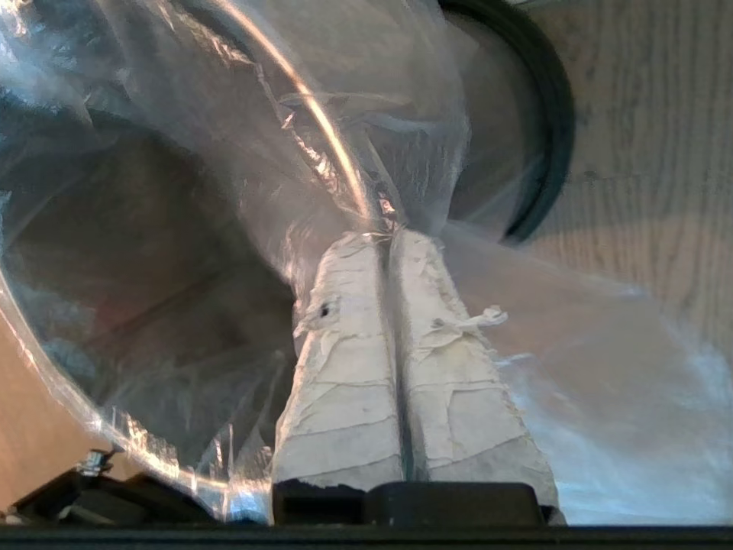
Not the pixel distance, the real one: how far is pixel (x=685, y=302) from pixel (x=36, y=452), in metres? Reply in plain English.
Looks like 1.153 metres.

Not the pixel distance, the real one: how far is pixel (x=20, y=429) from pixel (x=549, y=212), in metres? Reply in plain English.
Looks like 1.094 metres.

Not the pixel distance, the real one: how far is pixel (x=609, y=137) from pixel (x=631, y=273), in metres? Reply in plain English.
Looks like 0.107 metres.

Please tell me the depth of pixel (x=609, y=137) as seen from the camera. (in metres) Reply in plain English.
Roughly 0.371 metres from the viewpoint.

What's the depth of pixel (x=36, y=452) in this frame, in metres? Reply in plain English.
Depth: 0.978 metres.

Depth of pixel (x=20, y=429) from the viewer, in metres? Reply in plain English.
About 0.972 metres from the camera.

